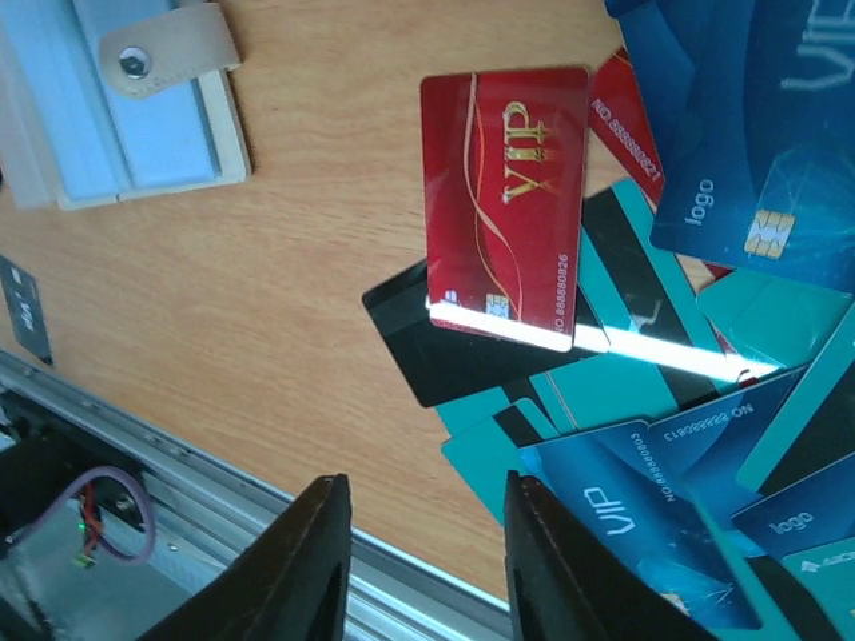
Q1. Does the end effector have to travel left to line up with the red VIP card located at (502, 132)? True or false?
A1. false

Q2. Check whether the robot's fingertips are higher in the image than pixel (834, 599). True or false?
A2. True.

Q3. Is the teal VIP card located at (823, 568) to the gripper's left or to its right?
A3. Going by the photo, right.

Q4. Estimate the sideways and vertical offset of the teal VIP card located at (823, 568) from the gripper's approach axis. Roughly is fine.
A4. The gripper should go 12 cm right and 6 cm down.

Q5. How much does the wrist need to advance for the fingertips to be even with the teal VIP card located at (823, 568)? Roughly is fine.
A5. That'd be 4 cm.

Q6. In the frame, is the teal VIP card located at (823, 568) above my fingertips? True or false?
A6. False.

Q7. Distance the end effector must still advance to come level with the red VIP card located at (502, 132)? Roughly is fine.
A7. 10 cm forward.

